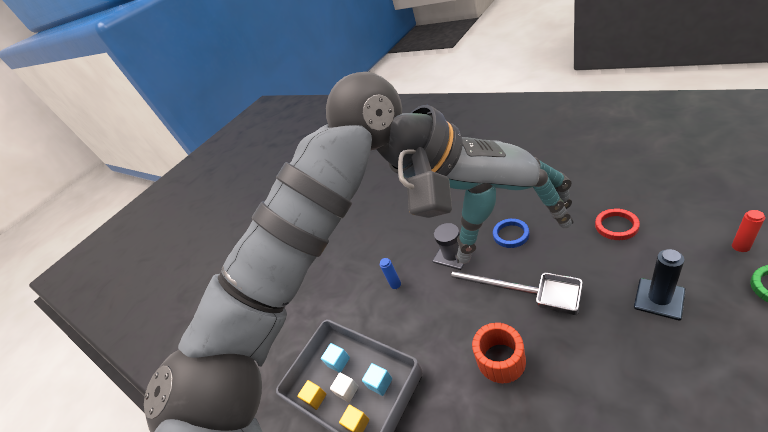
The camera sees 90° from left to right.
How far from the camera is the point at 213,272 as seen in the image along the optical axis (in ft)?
2.817

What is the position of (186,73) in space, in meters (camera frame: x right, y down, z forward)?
(-1.180, -0.851, 2.298)

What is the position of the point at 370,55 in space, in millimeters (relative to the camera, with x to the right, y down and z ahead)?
(-127, -1505, 3607)

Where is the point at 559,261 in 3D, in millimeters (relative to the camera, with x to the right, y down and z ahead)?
(276, 72, 605)

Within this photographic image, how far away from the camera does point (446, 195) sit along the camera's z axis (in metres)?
0.254

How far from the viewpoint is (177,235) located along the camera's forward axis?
1.017m

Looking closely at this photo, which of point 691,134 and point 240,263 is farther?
point 691,134

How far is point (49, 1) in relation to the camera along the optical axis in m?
2.622

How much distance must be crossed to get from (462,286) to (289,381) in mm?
306

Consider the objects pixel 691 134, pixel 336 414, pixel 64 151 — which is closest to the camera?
pixel 336 414

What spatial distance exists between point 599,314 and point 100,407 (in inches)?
86.15

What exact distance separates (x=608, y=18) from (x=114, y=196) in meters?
4.055

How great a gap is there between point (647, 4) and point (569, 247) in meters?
2.236

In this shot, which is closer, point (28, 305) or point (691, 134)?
point (691, 134)

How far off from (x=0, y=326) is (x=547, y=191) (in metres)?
3.541

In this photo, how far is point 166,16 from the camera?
2.159 metres

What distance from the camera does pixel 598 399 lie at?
1.501ft

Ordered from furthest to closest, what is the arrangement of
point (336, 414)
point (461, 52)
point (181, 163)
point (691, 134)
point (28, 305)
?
point (461, 52), point (28, 305), point (181, 163), point (691, 134), point (336, 414)

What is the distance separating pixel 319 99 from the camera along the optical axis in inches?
53.88

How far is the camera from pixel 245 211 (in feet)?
3.269

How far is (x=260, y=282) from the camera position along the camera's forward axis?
11.26 inches

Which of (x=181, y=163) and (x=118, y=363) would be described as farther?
(x=181, y=163)

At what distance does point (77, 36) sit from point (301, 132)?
181.1 cm
